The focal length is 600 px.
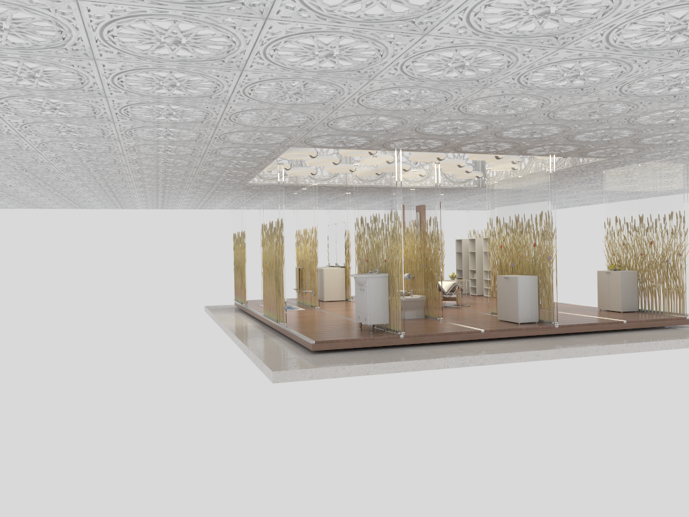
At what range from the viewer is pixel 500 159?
40.5 feet

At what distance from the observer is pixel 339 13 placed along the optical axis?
4160 mm

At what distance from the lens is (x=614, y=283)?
417 inches

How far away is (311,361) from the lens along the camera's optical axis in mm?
7227

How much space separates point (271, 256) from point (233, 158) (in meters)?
1.79

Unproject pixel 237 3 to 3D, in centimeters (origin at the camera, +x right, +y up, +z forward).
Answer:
(-71, 170, 397)

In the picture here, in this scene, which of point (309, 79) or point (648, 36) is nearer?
point (648, 36)

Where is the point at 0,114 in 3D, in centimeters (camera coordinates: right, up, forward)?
(-393, 164, 682)

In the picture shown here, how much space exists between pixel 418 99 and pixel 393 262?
2495 millimetres

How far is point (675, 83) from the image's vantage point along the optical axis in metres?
6.10

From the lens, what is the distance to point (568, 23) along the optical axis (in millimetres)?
4468

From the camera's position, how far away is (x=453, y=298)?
12.7 metres

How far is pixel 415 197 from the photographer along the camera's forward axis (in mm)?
10513

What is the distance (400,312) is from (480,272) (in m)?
7.58

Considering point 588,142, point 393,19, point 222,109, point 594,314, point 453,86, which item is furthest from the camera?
point 594,314

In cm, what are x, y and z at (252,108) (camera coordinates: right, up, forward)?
(-104, 170, 677)

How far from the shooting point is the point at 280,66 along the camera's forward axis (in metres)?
5.30

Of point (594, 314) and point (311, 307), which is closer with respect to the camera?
point (594, 314)

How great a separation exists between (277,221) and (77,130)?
3.22 m

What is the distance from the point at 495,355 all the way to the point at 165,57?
5102 millimetres

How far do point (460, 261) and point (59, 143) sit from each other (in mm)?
10730

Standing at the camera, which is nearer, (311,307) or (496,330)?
(496,330)

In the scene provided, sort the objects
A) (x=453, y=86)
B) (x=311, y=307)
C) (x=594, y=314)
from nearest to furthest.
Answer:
(x=453, y=86), (x=594, y=314), (x=311, y=307)
